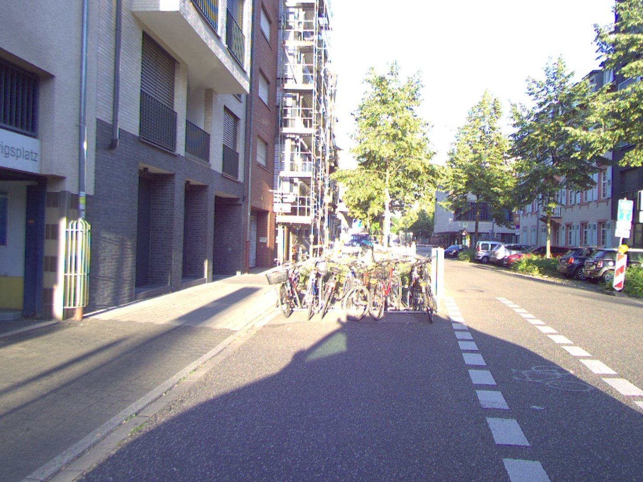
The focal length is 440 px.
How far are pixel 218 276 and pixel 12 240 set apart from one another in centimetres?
827

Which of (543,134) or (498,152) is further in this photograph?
(498,152)

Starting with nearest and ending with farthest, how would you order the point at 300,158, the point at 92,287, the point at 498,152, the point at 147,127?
the point at 92,287 < the point at 147,127 < the point at 300,158 < the point at 498,152

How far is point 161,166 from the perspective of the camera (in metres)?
10.5

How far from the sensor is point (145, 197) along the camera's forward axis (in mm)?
11150

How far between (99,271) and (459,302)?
7705 mm

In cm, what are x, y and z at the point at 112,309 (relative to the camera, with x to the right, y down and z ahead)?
(-384, 121, 838)

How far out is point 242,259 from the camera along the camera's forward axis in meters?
17.1

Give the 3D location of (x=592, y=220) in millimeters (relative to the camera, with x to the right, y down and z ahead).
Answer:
(18832, -1343, 29759)

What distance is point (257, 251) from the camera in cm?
2128

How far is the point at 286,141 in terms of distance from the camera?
21.6 metres

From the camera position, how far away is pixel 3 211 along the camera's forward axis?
777 cm

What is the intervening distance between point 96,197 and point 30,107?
5.79 ft

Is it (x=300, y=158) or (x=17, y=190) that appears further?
(x=300, y=158)

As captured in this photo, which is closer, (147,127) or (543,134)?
(147,127)

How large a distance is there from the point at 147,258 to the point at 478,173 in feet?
103

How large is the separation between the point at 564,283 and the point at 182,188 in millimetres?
13854

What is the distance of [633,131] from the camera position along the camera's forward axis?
49.6 feet

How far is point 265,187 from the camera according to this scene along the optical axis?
20.1 meters

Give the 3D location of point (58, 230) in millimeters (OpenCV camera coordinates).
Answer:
(-4261, -175, 7410)

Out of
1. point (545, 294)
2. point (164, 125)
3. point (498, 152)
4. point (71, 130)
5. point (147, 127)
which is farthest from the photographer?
point (498, 152)

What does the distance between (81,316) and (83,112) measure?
325 centimetres

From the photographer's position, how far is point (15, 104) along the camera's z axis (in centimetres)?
665
